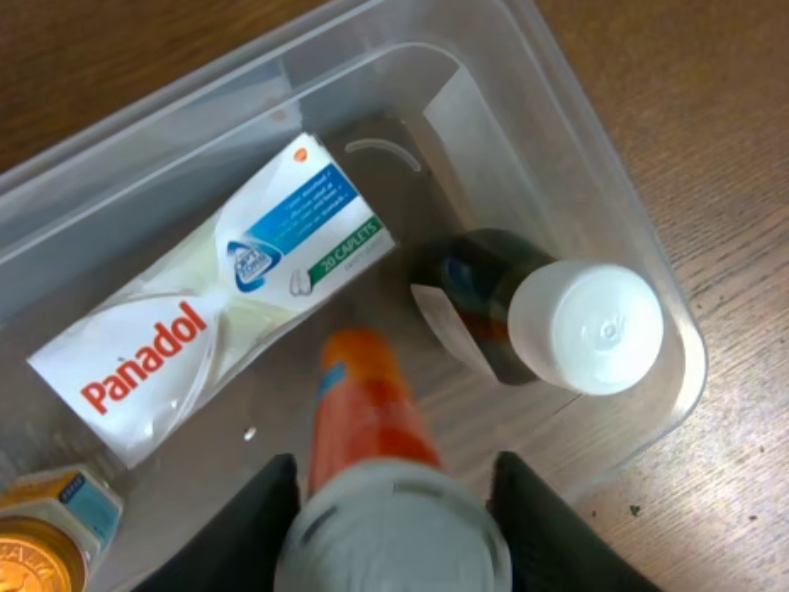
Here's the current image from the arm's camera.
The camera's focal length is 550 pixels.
Approach-axis distance from fingertips to the container at 396,77, please.
Answer:
12.7 cm
